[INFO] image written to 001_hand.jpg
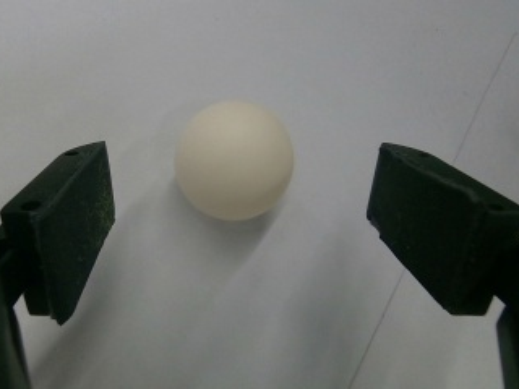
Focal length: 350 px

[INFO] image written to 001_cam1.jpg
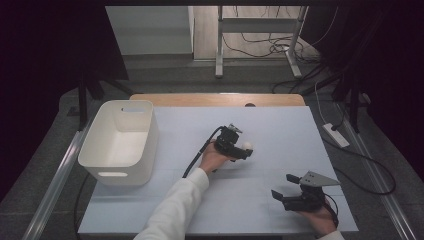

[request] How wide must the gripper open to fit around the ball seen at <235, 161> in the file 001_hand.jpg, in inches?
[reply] 1.4 in
